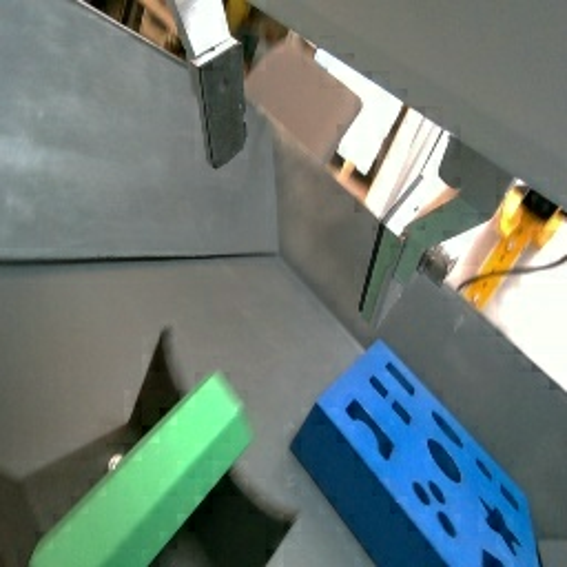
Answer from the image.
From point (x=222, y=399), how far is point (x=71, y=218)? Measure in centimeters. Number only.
24.3
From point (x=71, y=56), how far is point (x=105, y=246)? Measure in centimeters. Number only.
14.8
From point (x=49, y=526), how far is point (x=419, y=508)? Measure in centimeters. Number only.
27.2
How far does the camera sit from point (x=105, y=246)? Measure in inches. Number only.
14.1
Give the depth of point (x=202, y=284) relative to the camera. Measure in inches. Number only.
17.4
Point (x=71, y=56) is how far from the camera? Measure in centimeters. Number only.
34.8
